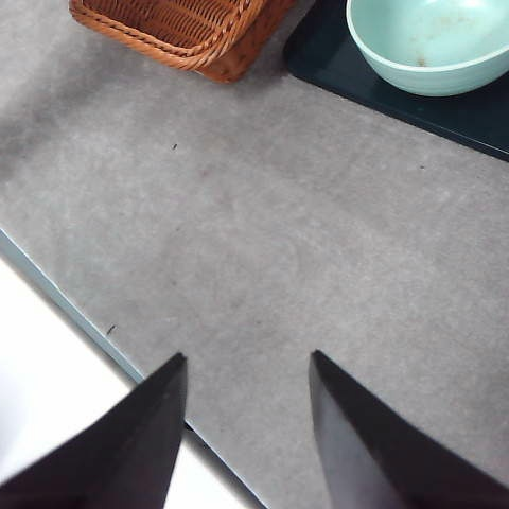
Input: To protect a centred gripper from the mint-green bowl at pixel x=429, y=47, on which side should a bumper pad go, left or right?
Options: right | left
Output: right
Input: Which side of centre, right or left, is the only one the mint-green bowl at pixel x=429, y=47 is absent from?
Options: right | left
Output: left
